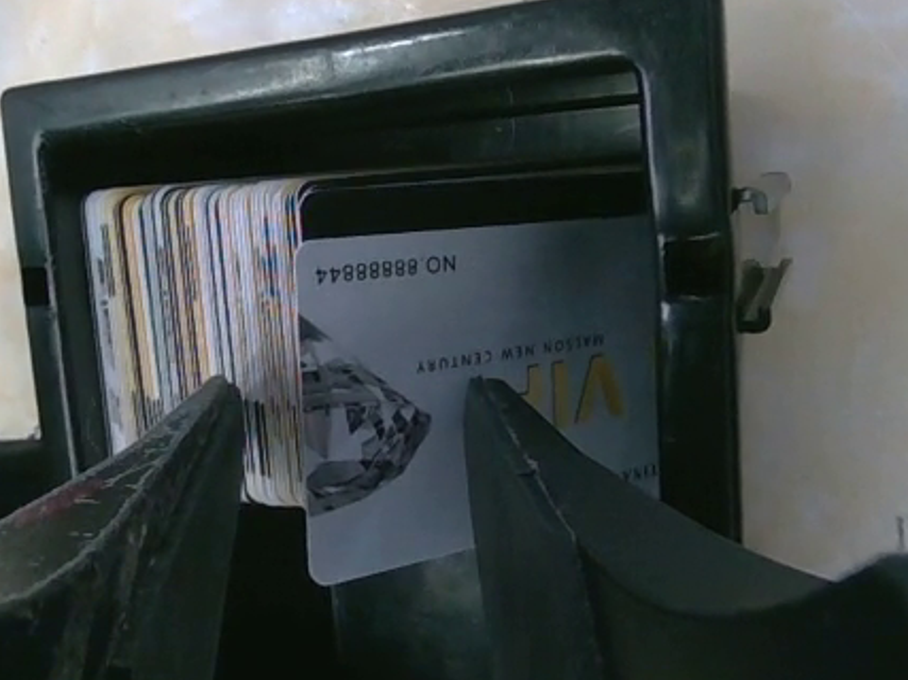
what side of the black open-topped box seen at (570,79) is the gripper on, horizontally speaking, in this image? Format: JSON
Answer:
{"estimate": "left"}
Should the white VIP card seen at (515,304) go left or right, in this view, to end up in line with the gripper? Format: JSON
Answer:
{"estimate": "left"}
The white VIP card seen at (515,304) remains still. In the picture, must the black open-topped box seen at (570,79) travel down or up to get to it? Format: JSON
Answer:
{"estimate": "down"}
